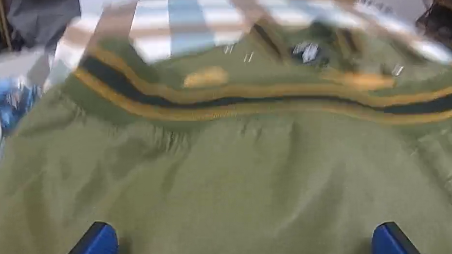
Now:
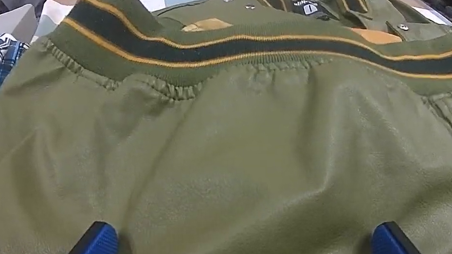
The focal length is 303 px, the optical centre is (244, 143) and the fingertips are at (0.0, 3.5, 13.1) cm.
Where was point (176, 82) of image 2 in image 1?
[173, 131]
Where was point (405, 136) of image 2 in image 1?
[386, 178]
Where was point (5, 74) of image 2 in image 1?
[19, 119]
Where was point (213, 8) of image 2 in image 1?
[212, 59]
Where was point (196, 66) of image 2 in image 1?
[191, 118]
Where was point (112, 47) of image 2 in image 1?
[116, 100]
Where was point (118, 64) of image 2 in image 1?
[121, 114]
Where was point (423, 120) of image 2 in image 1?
[407, 163]
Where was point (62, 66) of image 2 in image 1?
[70, 114]
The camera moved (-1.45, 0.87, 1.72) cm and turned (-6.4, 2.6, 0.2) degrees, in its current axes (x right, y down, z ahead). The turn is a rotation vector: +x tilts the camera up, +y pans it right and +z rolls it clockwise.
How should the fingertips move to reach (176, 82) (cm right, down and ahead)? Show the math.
In image 1: (173, 131)
Lens distortion: small
With the camera's turn undone = (173, 131) rotated by (6.4, -2.6, -0.2) degrees = (157, 97)
Disparity in x = 157 - 176 = -19 px
Pixels from centre = 157 - 244 = -87 px
Depth = (focal length · move right - pixels from centre · move ahead) / disparity = (303 · (-1.45) - (-87) · 1.72) / (-19) = (-439.35 - (-149.64)) / (-19) = -289.71 / (-19) = 15.2 cm
Right of the camera ≈ -3.5 cm
Down from the camera ≈ -3.2 cm
Offset = (right, down, depth) - fingertips = (-3.5, -3.2, 15.2) - (0.0, 3.5, 13.1) = (-3.5, -6.7, 2.1) cm
Between the fingers? no
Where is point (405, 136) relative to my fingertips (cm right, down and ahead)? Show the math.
In image 1: (386, 178)
Lens distortion: too large to triangulate
Estimated depth ≈ 13.3 cm
Right of the camera ≈ 7.9 cm
Down from the camera ≈ -0.4 cm
Offset = (right, down, depth) - fingertips = (7.9, -0.4, 13.3) - (0.0, 3.5, 13.1) = (7.9, -3.9, 0.2) cm
Between the fingers? no
